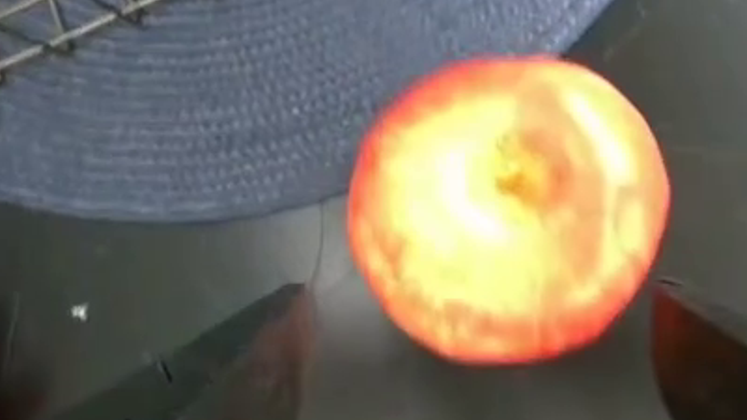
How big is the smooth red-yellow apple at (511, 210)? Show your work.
True size ≈ 6.8 cm
Edges: (347, 219), (668, 202)
Apparent size = √((668 − 347)² + (219 − 202)²) = 321 px
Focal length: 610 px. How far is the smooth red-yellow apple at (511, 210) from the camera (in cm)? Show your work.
Distance = focal length × true size ÷ apparent size = 610 × 6.8 ÷ 321 = 12.9 cm
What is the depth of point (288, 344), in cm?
9.2
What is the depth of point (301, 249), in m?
0.188
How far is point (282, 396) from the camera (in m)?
0.090
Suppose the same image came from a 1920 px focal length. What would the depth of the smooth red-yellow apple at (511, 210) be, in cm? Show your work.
Distance = focal length × true size ÷ apparent size = 1920 × 6.8 ÷ 321 = 40.7 cm
